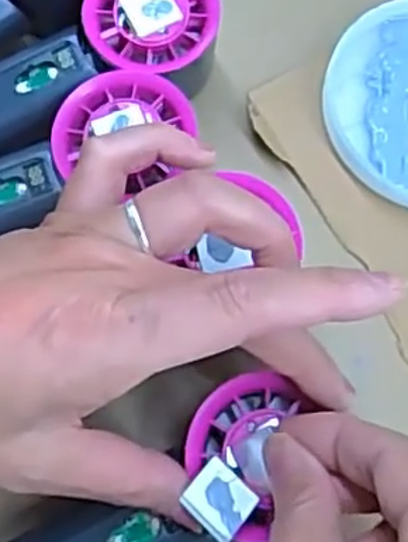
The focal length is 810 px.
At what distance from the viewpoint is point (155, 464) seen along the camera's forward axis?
0.276 meters

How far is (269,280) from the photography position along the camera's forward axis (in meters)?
0.239

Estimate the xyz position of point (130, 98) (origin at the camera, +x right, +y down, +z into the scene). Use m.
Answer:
(-0.030, -0.069, 0.320)

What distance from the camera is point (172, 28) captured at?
1.072 ft

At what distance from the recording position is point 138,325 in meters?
0.232

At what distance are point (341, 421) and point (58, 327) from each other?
0.097 meters

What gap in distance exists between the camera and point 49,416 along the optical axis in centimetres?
24.4

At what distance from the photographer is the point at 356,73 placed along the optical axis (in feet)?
1.237

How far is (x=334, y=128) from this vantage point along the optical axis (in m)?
0.368

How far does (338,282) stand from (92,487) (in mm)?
102

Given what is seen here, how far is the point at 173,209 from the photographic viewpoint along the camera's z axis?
252 millimetres

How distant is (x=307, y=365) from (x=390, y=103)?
15.7cm

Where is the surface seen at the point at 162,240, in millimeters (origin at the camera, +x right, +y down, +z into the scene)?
(-13, -10, 257)

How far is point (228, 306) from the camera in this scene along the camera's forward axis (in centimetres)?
23.3

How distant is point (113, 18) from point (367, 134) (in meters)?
0.128

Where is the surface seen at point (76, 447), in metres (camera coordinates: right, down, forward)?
(-0.040, 0.054, 0.262)
